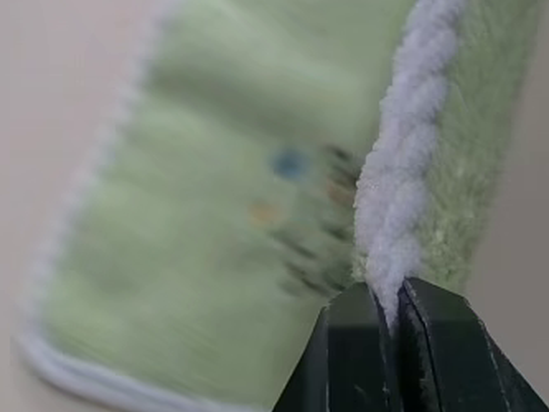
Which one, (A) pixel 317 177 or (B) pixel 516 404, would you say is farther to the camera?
(A) pixel 317 177

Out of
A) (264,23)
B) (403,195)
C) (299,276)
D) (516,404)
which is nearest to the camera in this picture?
(516,404)

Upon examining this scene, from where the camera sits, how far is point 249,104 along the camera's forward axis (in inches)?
9.07

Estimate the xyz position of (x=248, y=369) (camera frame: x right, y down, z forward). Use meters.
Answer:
(-0.007, 0.045, 0.178)

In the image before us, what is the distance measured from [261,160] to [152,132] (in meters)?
0.052

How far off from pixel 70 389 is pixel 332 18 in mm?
152

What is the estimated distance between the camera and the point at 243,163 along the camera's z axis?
21.8 centimetres

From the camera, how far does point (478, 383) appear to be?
0.066 m

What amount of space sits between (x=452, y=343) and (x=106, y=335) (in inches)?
6.08

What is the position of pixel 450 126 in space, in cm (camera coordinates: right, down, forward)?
(3.3, -1.5, 12.0)

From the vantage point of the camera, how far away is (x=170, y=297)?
20.3 centimetres

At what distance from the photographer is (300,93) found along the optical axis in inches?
8.76

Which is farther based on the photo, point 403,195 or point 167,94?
point 167,94

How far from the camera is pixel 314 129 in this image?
21.2 centimetres

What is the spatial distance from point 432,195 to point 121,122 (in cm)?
17.6

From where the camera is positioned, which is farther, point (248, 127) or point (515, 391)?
point (248, 127)

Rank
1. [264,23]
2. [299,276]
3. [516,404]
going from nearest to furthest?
[516,404] < [299,276] < [264,23]

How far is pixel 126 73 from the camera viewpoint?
0.271 m

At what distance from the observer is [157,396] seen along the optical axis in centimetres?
18.6

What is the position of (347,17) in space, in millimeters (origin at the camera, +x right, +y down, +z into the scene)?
(26, -66, 230)

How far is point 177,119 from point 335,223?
84mm

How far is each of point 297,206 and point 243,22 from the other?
0.092 m

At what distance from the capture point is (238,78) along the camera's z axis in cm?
24.0
